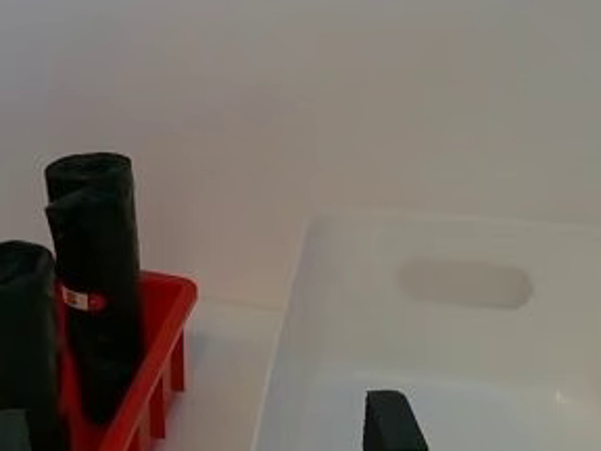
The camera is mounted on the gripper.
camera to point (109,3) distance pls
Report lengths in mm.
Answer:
Roughly 542 mm.
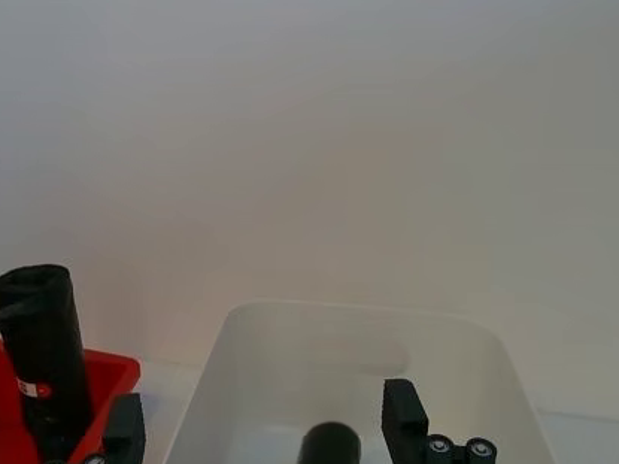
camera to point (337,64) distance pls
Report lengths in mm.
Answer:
Roughly 426 mm.
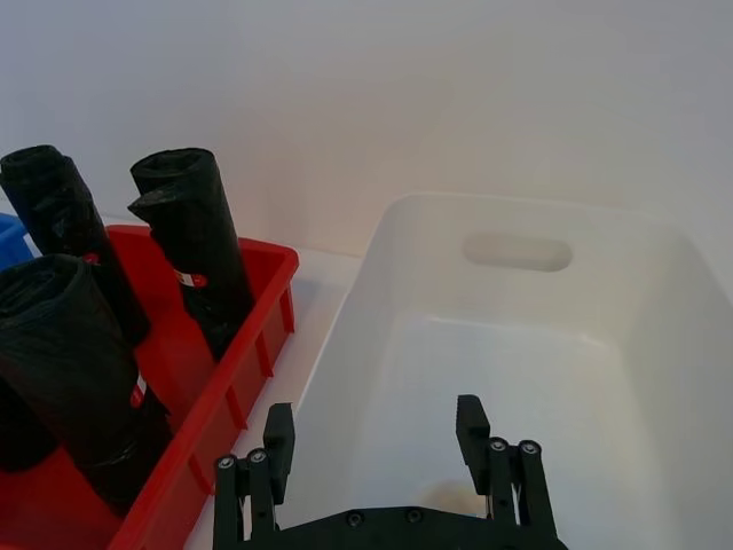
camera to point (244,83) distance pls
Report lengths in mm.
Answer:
Roughly 377 mm.
